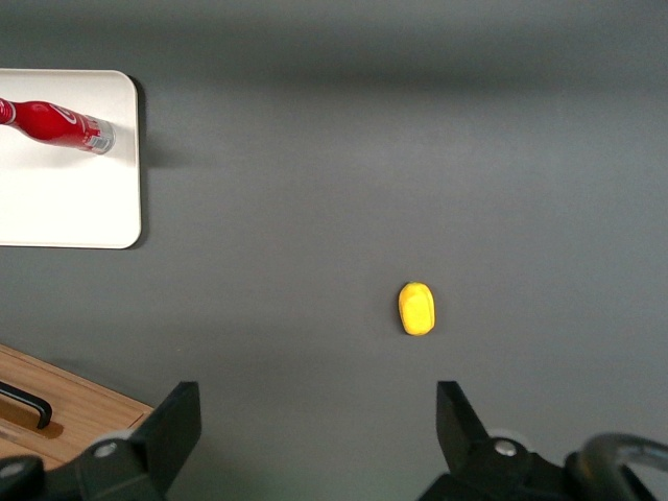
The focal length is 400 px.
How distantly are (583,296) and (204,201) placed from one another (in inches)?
23.81

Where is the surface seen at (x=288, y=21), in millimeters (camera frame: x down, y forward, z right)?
(-336, 583, -74)

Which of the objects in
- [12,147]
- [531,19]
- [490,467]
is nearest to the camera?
[490,467]

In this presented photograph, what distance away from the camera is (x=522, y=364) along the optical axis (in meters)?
0.63

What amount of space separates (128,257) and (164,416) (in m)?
0.59

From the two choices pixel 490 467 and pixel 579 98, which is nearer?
pixel 490 467

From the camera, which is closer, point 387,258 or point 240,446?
point 387,258

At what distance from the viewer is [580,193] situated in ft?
1.97

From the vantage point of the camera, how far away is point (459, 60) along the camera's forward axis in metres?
0.58

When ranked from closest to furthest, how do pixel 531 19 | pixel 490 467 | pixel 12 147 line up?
pixel 490 467 < pixel 531 19 < pixel 12 147

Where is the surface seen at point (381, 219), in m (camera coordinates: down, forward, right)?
(-0.047, 0.613, 0.065)

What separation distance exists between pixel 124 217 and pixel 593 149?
719mm

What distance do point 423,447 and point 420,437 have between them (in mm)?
17

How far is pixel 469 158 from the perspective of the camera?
599 millimetres

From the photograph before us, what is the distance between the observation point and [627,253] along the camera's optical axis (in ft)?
2.00

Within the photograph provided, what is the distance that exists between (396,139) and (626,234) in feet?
1.25

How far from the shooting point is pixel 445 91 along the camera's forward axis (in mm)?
589

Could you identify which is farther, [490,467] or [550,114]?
[550,114]

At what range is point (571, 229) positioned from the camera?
1.991 ft

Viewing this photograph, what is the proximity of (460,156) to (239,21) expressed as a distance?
382 millimetres

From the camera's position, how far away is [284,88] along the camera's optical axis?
59.4 centimetres

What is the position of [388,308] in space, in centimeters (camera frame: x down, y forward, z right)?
(9.0, 62.8, 7.8)

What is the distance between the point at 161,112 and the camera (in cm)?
60.3
